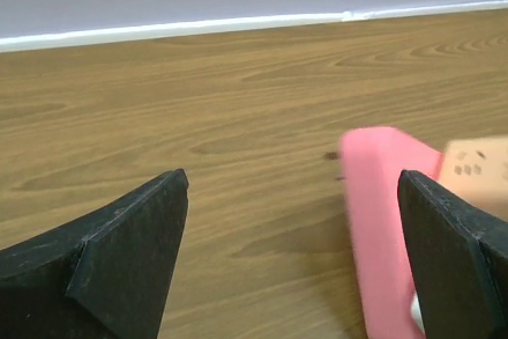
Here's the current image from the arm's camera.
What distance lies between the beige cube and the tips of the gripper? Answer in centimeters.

18.2 cm.

